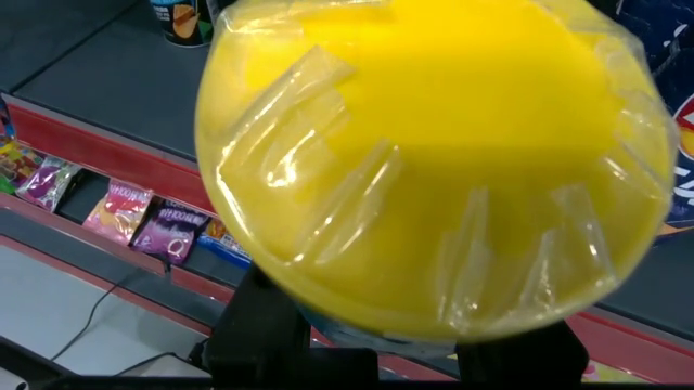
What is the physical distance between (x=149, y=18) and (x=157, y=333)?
964 millimetres

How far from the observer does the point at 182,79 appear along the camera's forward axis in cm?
36.0

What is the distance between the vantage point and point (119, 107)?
336mm

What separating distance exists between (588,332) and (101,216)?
81.1cm

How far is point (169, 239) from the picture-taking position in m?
0.688

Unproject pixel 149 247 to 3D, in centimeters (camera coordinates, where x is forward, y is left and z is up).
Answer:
(68.4, 37.7, -9.6)

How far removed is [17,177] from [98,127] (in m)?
0.630

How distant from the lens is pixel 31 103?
33.5 cm

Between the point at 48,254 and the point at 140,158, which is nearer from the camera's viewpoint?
the point at 140,158

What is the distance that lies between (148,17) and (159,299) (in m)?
0.854

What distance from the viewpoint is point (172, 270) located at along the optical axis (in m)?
0.684

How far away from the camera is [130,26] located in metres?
0.406

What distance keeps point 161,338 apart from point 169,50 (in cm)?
96.7

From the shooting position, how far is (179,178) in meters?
0.307

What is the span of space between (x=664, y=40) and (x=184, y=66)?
0.402 meters

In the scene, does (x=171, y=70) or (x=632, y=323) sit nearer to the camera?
(x=632, y=323)

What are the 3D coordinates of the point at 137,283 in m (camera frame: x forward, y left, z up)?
(1.044, 0.610, -0.251)

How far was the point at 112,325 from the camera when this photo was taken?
1.088 meters

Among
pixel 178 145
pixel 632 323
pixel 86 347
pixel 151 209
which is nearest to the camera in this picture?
pixel 632 323

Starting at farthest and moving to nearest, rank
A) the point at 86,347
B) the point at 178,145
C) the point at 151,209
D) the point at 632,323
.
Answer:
the point at 86,347, the point at 151,209, the point at 178,145, the point at 632,323

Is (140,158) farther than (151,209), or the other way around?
(151,209)

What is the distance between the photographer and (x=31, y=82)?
350 mm

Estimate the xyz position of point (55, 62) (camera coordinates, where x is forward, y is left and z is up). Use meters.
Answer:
(0.373, 0.303, 0.141)
